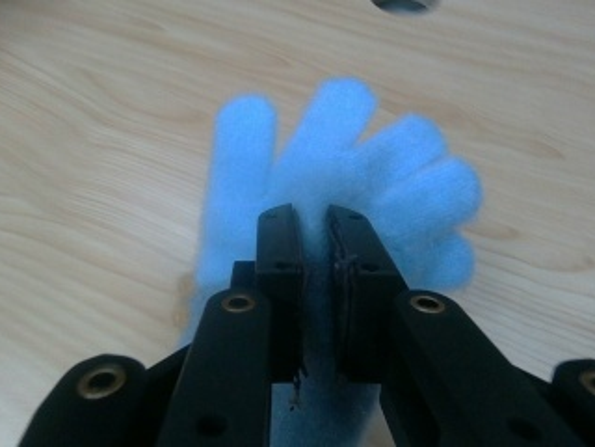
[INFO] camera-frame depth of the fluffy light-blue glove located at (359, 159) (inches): 6.4
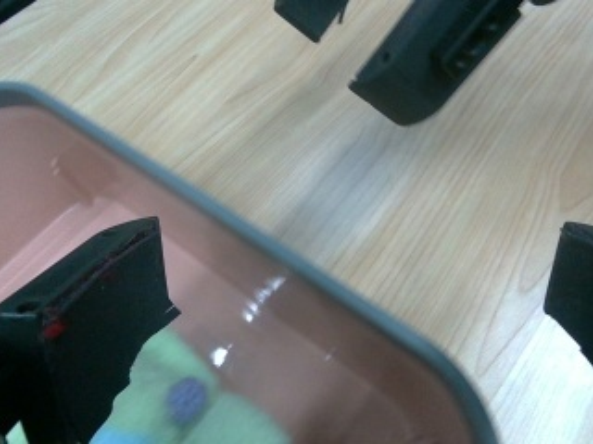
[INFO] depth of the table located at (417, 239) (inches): 8.8
